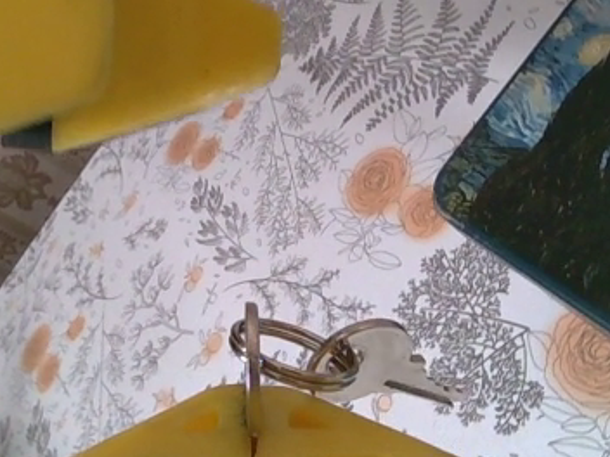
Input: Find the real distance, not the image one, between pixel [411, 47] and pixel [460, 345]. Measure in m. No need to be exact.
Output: 0.18 m or so.
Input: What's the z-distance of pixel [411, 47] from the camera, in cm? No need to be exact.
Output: 39 cm or so.
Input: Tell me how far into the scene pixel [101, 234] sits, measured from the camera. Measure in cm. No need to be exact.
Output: 55 cm or so.
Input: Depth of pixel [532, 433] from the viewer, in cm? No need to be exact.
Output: Looks like 25 cm.
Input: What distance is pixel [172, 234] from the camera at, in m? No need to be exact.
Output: 0.47 m from the camera.
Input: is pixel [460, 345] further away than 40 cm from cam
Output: Nope.
